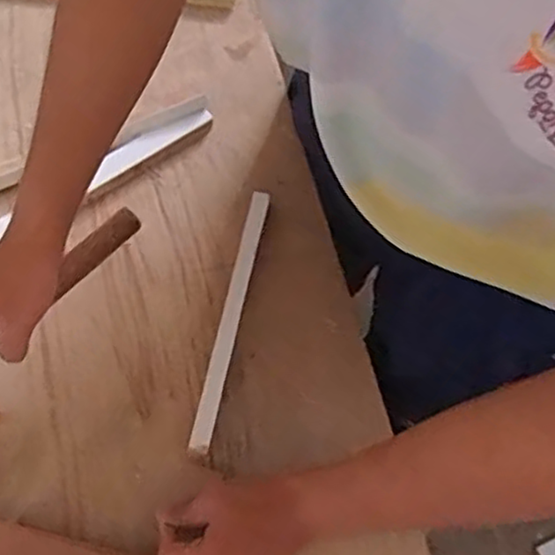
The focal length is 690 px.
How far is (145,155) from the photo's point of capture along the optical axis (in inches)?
26.88

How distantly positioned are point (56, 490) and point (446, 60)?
1.520ft

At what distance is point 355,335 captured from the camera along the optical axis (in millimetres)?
650

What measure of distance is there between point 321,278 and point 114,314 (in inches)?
7.73

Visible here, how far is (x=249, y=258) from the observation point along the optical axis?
25.73 inches

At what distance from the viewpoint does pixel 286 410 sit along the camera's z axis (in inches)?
24.40

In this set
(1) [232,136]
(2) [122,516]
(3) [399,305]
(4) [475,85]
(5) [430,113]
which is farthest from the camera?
(1) [232,136]

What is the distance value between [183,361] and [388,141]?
32.2 cm

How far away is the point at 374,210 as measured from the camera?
49.0cm

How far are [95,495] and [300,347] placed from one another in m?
0.22

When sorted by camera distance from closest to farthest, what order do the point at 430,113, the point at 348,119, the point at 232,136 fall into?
the point at 430,113, the point at 348,119, the point at 232,136

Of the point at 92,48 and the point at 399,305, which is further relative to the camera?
the point at 399,305

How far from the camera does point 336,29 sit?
35.1 cm

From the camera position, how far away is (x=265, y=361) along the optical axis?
627 mm

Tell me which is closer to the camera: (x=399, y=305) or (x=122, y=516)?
(x=122, y=516)

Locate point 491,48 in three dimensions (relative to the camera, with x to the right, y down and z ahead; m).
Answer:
(0.076, -0.084, 0.264)

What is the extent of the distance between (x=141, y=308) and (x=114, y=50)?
26.5 centimetres

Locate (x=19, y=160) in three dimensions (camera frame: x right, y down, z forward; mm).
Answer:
(-261, -118, 669)

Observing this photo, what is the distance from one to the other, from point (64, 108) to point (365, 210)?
22.1cm

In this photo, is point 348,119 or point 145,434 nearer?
point 348,119

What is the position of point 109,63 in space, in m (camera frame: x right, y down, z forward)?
(-0.115, -0.146, 0.458)

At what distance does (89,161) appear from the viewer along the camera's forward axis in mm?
483

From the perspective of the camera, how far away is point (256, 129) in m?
0.73
